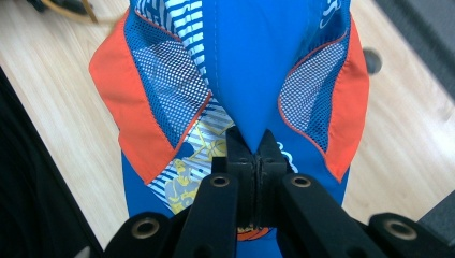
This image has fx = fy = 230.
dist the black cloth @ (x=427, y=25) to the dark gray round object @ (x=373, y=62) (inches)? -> 42.4 inches
